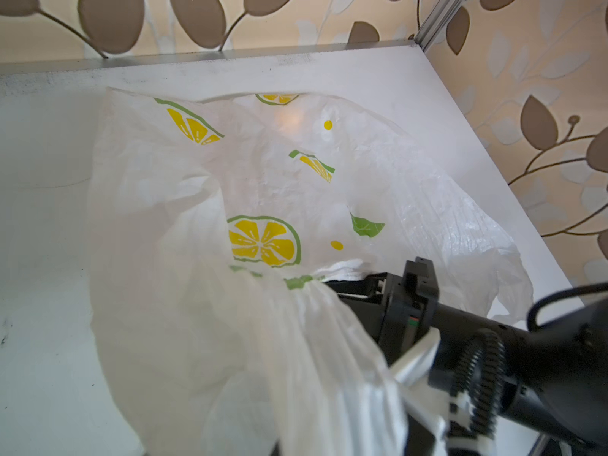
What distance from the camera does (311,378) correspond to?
3.18 inches

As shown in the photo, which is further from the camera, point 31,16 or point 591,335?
point 31,16

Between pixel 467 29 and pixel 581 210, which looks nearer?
pixel 581 210

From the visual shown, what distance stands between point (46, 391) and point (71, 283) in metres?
0.09

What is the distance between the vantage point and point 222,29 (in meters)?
0.41

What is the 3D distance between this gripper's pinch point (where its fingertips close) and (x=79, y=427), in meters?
0.27

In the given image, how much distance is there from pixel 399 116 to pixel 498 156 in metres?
0.30

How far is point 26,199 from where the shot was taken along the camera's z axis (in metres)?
0.28

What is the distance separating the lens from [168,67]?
1.250 ft

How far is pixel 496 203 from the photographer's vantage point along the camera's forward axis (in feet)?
1.63

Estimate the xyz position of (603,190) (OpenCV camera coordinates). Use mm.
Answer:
(581, -67, 450)

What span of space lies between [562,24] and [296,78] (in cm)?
49.6

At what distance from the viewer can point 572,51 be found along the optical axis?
1.411ft

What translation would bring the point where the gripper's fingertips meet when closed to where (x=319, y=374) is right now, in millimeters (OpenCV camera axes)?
(-1, -6, -12)

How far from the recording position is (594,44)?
0.41 meters

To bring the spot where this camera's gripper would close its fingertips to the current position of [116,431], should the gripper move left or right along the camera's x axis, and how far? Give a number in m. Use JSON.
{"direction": "left", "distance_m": 0.173}

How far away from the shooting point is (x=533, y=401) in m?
0.14

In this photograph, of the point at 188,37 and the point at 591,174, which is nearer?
the point at 188,37

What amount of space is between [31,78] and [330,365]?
1.495 feet

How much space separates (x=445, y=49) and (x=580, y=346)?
72.7 cm

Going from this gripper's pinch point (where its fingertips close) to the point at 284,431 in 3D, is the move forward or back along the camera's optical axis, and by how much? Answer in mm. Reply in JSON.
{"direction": "back", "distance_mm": 31}

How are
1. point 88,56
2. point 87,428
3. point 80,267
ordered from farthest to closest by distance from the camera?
1. point 88,56
2. point 80,267
3. point 87,428

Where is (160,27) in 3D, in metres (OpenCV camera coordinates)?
(-0.199, -0.264, 0.374)

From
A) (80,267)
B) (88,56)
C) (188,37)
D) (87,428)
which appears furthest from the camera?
(188,37)

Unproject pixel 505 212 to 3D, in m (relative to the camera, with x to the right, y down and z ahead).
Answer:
(0.420, -0.030, 0.498)

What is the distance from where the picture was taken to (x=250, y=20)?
0.42 meters

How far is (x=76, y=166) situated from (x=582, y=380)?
44.8cm
